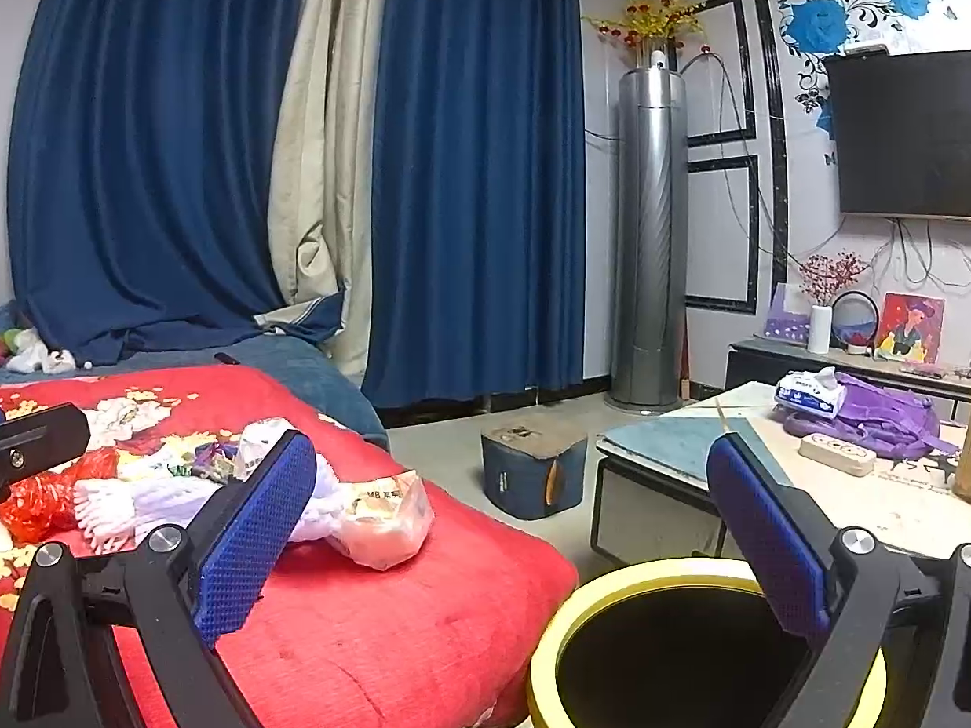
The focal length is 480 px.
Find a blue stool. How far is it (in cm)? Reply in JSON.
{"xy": [534, 467], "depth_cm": 132.0}
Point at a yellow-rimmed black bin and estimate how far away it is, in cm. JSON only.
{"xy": [704, 676], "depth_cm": 34.7}
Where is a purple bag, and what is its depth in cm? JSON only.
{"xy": [885, 409], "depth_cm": 79.5}
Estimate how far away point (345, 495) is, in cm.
27.5
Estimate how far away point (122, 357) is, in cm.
110.3
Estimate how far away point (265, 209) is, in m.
1.595
